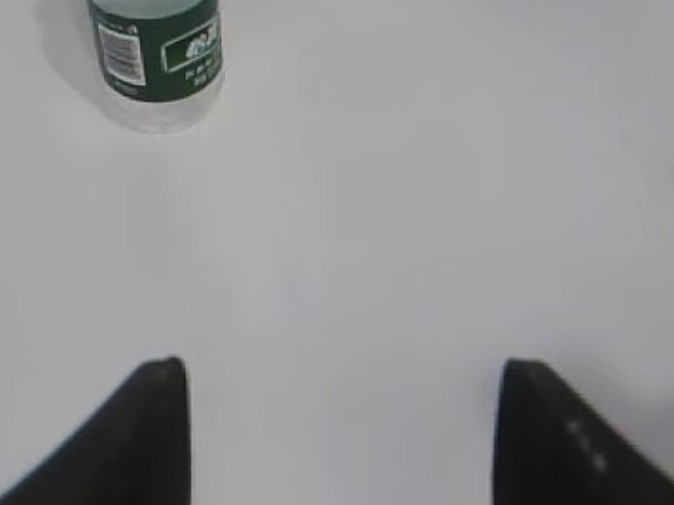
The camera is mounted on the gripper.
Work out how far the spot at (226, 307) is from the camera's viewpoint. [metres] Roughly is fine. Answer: ~0.40 metres
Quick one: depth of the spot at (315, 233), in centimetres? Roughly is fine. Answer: ~42 centimetres
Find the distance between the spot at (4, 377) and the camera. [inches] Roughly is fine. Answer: ~15 inches
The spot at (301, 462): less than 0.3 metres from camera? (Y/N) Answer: N
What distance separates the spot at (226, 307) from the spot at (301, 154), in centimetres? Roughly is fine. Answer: ~9 centimetres
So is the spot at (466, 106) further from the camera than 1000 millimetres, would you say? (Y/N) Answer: N
